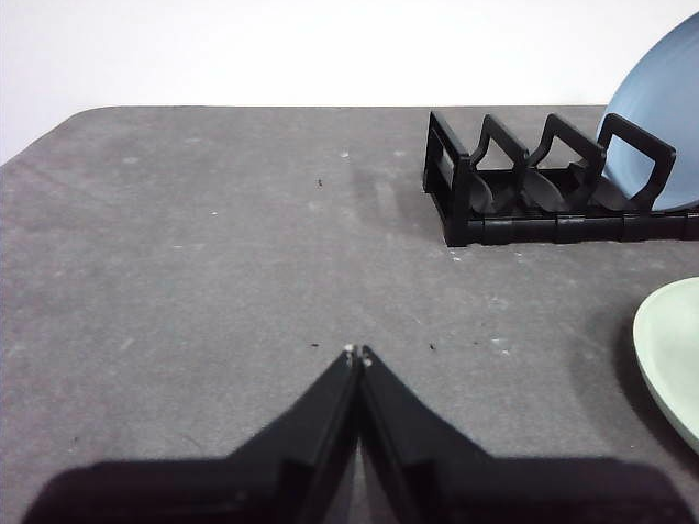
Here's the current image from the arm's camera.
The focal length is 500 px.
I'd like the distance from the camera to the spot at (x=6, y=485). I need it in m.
0.230 m
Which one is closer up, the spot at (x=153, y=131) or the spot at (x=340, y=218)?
the spot at (x=340, y=218)
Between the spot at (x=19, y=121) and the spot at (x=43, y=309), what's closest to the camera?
the spot at (x=43, y=309)
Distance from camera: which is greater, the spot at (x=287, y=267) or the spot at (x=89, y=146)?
the spot at (x=89, y=146)
